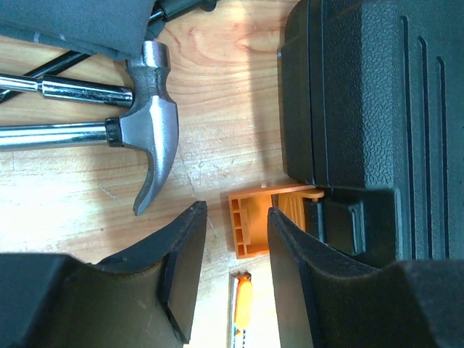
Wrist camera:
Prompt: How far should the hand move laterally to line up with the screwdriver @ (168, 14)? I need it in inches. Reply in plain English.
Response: 1.2 in left, roughly.

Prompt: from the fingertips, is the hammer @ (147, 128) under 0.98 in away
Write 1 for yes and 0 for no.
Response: 0

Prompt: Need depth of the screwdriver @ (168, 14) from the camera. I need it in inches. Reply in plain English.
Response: 4.8 in or so.

